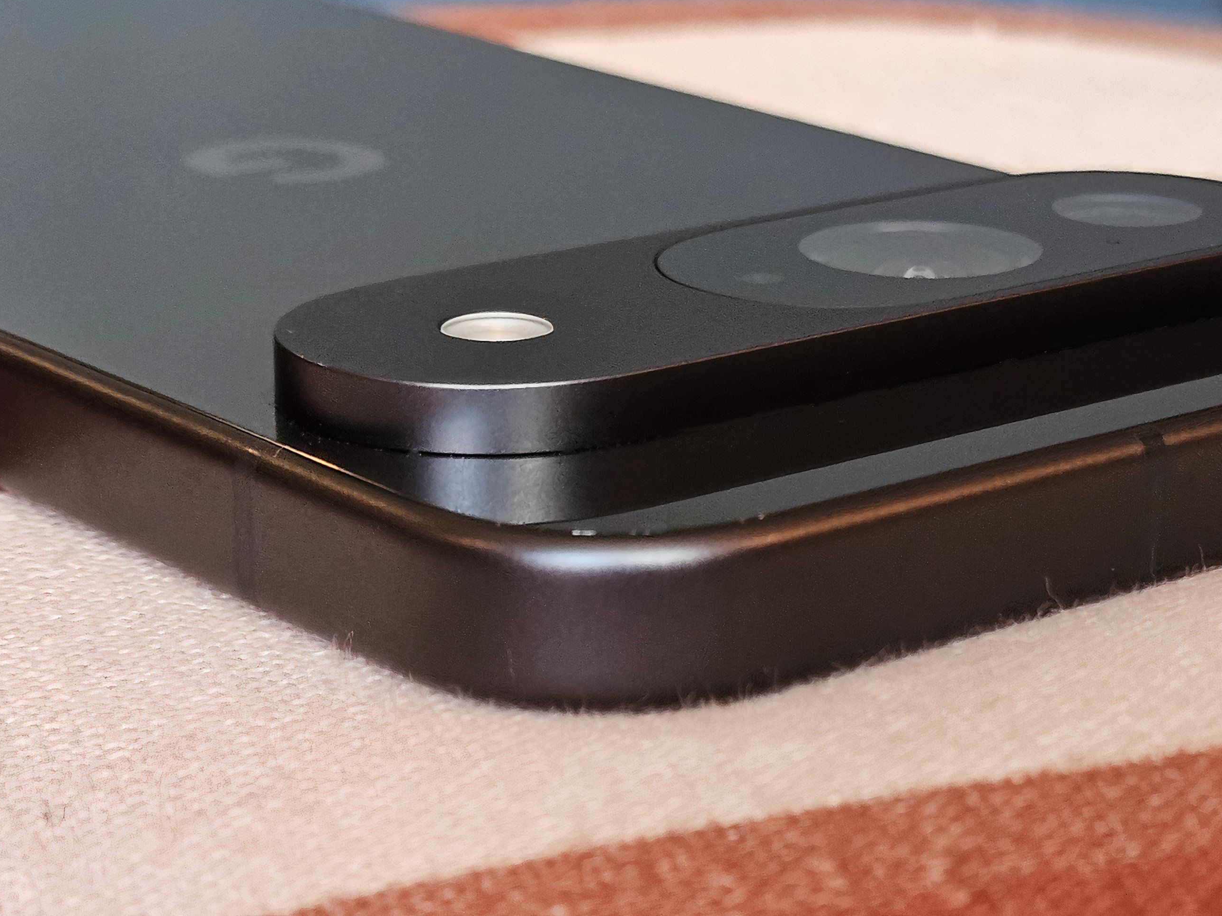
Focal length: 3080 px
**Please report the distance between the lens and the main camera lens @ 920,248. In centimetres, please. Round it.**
18

